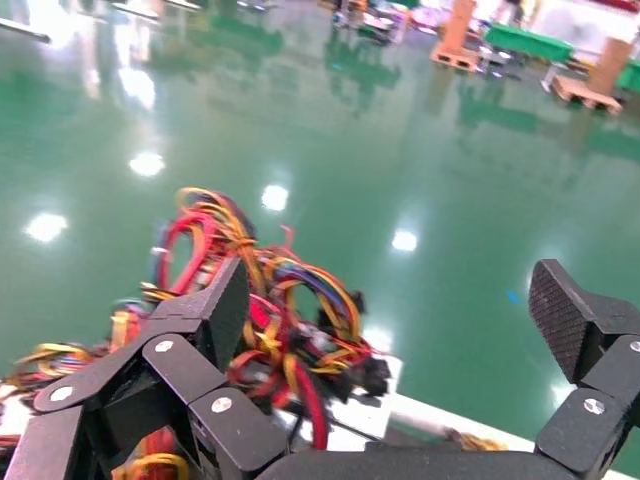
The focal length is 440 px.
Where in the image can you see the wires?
(264, 301)

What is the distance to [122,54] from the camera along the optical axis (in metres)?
3.831

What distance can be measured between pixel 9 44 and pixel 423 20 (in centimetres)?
521.1

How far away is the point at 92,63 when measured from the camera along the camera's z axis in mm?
3546

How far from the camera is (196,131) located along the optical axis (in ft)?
9.581

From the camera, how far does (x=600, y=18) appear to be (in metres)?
5.711

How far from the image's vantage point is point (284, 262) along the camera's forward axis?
370mm

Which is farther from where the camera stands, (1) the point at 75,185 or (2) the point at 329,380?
(1) the point at 75,185

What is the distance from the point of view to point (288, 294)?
35.1cm

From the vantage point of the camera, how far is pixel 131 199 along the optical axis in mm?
2205

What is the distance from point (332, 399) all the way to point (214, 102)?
130.58 inches

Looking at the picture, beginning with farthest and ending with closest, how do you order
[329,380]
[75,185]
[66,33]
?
[66,33], [75,185], [329,380]

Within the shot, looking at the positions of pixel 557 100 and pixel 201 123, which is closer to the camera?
pixel 201 123

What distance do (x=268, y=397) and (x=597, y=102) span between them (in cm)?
624.7

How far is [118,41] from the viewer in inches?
159.79

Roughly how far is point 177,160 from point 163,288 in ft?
7.901

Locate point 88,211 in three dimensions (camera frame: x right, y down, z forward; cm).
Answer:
(-104.6, -12.9, 208.0)

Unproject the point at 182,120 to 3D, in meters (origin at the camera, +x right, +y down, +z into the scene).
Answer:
(-0.908, -0.797, 3.006)
